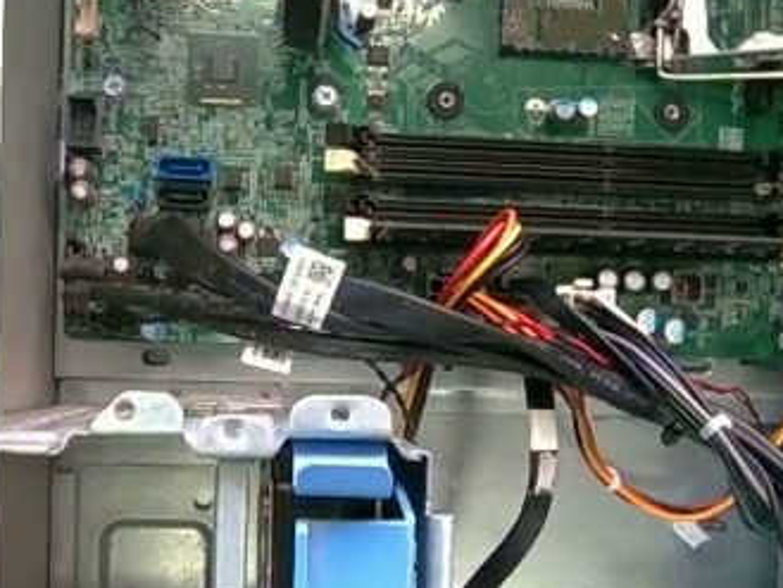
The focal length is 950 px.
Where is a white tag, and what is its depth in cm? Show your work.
Location: (312, 274)
Endpoints: (296, 323), (320, 253)
Apparent size = √((320 − 296)² + (323 − 253)²) = 74 px
Physical size ≈ 1.8 cm
Depth = focal length × physical size ÷ apparent size = 950 × 1.8 ÷ 74 = 23.1 cm
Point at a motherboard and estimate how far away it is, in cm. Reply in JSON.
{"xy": [360, 15], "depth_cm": 29.9}
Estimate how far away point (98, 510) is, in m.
0.31
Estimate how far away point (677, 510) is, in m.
0.31
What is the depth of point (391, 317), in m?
0.23
